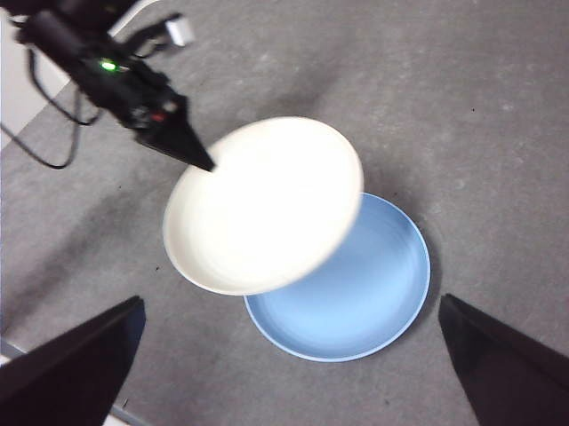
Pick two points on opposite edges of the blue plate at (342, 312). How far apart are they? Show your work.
Physical span ≈ 18.4 cm
Edges: (283, 349), (419, 232)
Span in the image = √((419 − 283)² + (349 − 232)²) = 179 px
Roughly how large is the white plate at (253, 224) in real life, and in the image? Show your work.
Physical span ≈ 20.1 cm
Edges: (174, 266), (352, 147)
Span in the image = √((352 − 174)² + (266 − 147)²) = 214 px
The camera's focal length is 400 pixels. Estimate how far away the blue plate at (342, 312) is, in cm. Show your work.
Distance = focal length × physical span ÷ span in the image = 400 × 18.4 ÷ 179 = 41.1 cm
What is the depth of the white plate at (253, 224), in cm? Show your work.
Distance = focal length × physical span ÷ span in the image = 400 × 20.1 ÷ 214 = 37.6 cm
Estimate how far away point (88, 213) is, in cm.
59.5
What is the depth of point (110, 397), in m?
0.105
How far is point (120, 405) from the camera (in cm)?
41.9
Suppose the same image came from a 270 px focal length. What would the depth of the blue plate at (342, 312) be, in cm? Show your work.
Distance = focal length × physical span ÷ span in the image = 270 × 18.4 ÷ 179 = 27.8 cm
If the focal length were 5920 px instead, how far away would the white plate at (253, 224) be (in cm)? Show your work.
Distance = focal length × physical span ÷ span in the image = 5920 × 20.1 ÷ 214 = 556.0 cm
